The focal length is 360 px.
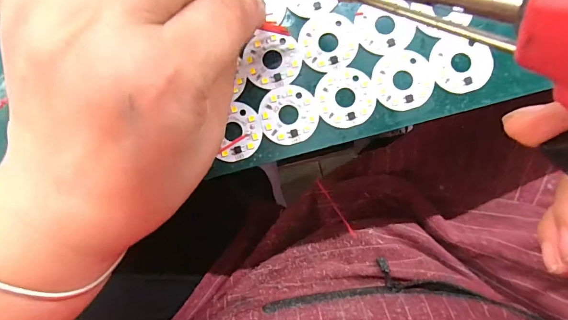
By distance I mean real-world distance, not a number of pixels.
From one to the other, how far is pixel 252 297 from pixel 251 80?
0.485 feet

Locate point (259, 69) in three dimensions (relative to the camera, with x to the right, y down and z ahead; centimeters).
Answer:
(-1.3, -4.8, 19.6)

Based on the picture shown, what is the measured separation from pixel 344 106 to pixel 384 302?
0.12m

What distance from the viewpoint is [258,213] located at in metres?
0.38

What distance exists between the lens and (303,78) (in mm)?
194

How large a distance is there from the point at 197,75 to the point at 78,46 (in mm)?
36

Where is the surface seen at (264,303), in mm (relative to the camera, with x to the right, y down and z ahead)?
(-13, 94, 237)

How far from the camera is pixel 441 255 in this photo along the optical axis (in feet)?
0.88

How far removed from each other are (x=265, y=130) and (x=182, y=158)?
0.06 metres

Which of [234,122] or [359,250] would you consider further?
[359,250]

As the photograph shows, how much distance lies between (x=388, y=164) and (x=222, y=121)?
8.70 inches

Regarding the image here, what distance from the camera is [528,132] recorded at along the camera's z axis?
5.46 inches

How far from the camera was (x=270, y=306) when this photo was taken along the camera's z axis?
9.15 inches

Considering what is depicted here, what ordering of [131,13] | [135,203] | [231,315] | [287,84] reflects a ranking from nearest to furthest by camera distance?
1. [131,13]
2. [135,203]
3. [287,84]
4. [231,315]

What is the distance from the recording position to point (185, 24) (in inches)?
4.93

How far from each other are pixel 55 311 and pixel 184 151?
3.55 inches

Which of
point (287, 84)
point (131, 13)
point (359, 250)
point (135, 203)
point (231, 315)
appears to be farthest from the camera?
point (359, 250)

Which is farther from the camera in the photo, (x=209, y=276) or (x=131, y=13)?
(x=209, y=276)

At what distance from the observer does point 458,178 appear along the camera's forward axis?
0.988ft

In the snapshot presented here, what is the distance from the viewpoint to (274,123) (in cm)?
19.3

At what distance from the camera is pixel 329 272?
25.8 cm

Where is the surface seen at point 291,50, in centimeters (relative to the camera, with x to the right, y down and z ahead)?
(0.4, -5.8, 19.5)

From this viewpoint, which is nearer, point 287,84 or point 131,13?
point 131,13
